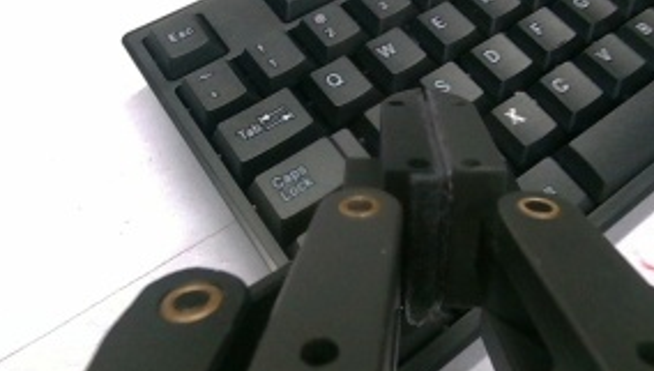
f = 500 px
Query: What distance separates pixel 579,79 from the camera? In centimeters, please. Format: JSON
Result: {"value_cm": 13.3}
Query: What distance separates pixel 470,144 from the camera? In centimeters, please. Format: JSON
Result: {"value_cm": 7.8}
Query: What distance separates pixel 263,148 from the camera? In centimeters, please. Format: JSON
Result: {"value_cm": 12.8}
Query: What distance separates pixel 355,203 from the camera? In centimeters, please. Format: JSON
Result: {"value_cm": 7.4}
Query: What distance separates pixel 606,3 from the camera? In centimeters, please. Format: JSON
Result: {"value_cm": 14.5}
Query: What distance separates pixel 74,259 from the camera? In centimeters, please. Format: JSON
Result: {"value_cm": 14.0}
